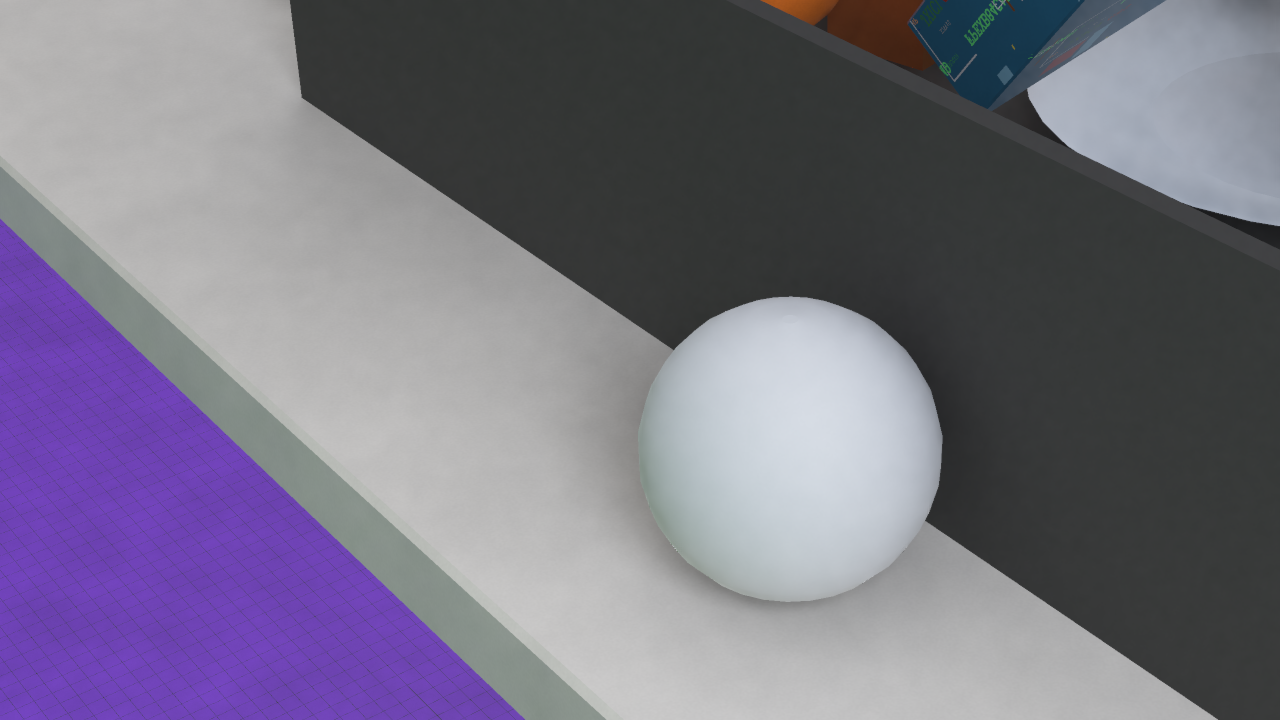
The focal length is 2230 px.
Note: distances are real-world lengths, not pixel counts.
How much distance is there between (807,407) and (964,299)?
54mm

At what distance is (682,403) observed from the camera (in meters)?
0.53

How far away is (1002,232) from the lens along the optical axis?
520 millimetres

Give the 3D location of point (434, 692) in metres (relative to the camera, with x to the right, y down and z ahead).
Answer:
(-0.137, 0.222, 1.494)

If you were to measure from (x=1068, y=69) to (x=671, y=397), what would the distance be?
30.0 centimetres

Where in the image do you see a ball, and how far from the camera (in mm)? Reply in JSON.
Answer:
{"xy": [790, 449], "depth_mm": 512}

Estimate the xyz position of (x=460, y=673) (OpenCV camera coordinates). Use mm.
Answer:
(-121, 212, 1510)

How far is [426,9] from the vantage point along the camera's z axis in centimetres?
71.2

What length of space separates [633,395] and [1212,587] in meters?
0.19

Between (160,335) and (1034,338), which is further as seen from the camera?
(160,335)

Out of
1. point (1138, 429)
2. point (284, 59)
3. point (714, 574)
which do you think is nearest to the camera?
point (1138, 429)

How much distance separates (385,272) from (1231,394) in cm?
30.9

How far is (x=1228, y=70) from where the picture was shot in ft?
2.60

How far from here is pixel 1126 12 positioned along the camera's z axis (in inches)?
25.51

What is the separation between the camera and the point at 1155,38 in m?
0.80

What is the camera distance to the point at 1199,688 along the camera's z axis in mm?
519

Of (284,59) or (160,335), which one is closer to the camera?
(160,335)

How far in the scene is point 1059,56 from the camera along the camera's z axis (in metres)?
0.64
